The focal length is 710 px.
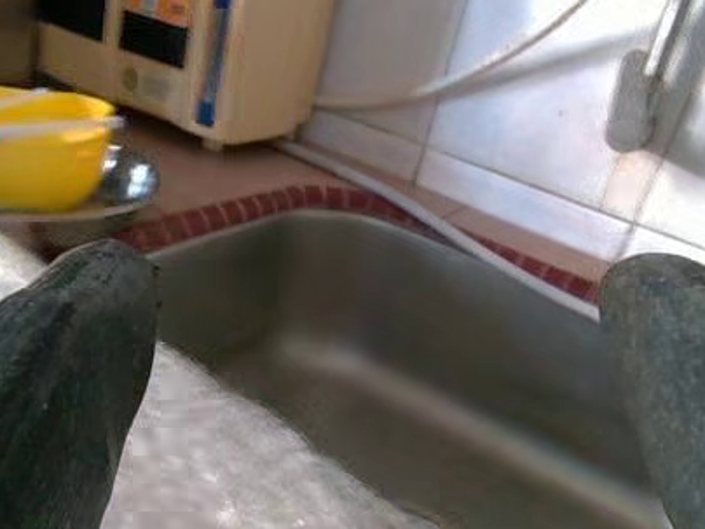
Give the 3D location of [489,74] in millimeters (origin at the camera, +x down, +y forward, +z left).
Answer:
(-159, 587, -114)

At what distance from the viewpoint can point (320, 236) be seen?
56.2 centimetres

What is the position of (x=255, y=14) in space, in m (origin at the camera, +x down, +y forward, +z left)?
(-0.185, 0.514, 0.072)

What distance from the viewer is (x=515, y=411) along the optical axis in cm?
54.2

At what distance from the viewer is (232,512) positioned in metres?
0.189

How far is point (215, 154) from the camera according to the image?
1.891ft

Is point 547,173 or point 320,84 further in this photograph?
point 320,84

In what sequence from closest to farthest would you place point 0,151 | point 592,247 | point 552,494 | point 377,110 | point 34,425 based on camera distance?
point 34,425 < point 0,151 < point 552,494 < point 592,247 < point 377,110

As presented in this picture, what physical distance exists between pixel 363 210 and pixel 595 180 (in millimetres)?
187

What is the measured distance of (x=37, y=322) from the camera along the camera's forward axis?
71mm

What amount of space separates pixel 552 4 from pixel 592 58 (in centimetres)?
5.4

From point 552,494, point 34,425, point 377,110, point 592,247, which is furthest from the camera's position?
point 377,110

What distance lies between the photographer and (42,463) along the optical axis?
0.064m

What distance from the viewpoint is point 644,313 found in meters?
0.090

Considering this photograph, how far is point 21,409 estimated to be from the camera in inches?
2.44

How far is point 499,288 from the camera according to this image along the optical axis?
0.524 metres

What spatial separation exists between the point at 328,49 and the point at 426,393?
1.070ft

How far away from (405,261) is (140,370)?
0.474 m

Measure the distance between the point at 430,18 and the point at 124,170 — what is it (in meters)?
0.321

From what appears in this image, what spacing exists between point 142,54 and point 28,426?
53.5cm

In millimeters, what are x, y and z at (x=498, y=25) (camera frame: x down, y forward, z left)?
(-197, 577, -120)

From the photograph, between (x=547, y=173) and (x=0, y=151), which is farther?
(x=547, y=173)

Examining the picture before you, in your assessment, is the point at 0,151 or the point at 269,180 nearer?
the point at 0,151
